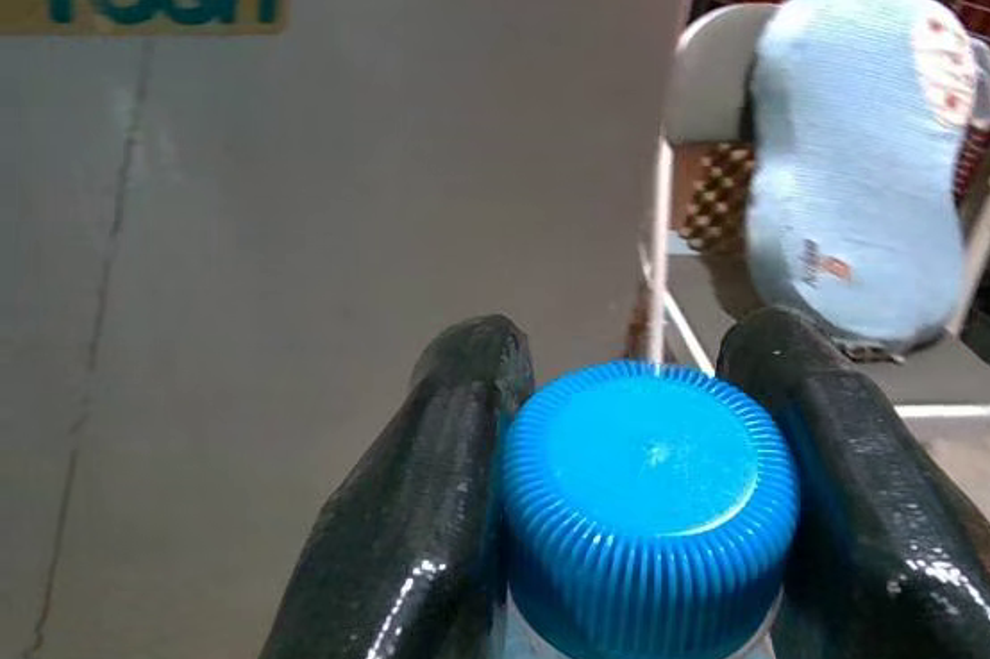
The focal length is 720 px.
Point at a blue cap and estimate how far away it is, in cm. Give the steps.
Position in the image: (653, 484)
Edge pixels: (508, 520), (796, 520)
Apparent span = 796 - 508 = 288 px
Real span ≈ 2.7 cm
Depth = focal length × real span / apparent span = 720 × 2.7 / 288 = 6.8 cm
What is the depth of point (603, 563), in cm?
6.3
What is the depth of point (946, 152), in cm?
93.6
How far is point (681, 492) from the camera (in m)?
0.067
